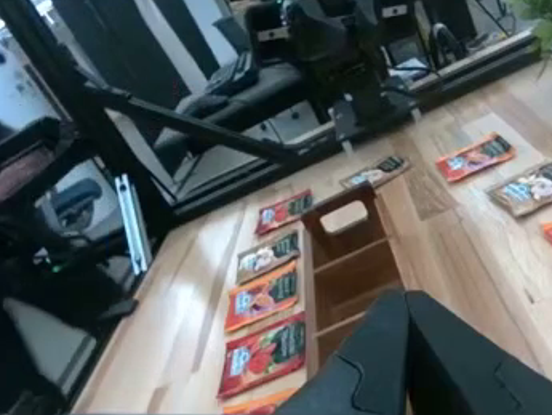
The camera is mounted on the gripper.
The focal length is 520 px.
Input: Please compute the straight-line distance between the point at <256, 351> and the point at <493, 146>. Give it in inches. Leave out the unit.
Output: 12.6
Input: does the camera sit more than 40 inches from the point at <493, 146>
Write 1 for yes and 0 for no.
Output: 0
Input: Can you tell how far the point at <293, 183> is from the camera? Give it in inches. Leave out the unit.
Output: 29.1
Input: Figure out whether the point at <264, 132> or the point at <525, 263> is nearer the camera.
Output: point at <525, 263>
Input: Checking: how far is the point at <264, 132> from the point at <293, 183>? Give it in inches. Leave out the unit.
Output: 17.3
